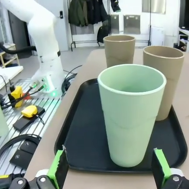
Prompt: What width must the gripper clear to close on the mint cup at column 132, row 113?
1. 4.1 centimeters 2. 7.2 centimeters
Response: 2

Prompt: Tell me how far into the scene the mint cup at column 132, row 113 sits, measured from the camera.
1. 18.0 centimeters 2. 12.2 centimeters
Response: 1

